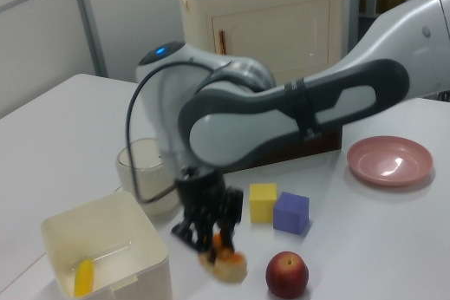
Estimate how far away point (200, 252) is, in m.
0.807
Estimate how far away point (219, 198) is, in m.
0.775
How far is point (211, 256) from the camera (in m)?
0.835
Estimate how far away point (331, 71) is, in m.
0.569
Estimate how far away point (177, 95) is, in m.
0.679
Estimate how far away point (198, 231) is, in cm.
82.1
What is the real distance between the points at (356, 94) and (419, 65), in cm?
7.4
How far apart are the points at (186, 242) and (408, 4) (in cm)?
44.4
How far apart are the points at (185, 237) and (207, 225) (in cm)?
3.9
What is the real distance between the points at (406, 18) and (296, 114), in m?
0.157
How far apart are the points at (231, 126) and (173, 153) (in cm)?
16.2
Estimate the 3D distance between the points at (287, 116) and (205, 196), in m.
0.233
